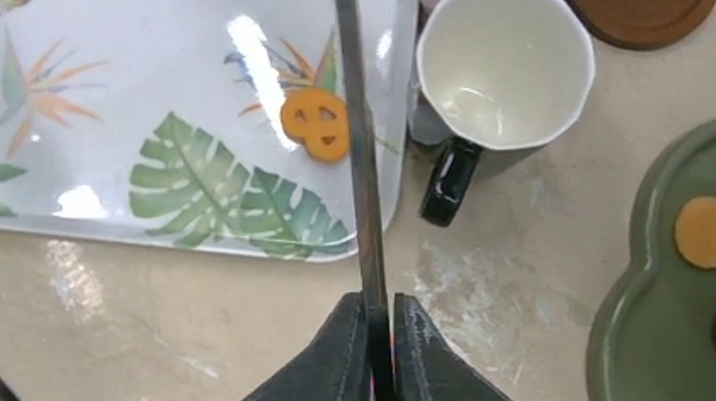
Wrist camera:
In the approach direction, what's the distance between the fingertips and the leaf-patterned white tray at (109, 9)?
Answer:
11.0 in
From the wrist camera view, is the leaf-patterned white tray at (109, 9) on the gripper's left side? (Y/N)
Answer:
Y
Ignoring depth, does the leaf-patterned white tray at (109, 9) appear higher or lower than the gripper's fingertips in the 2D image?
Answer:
higher
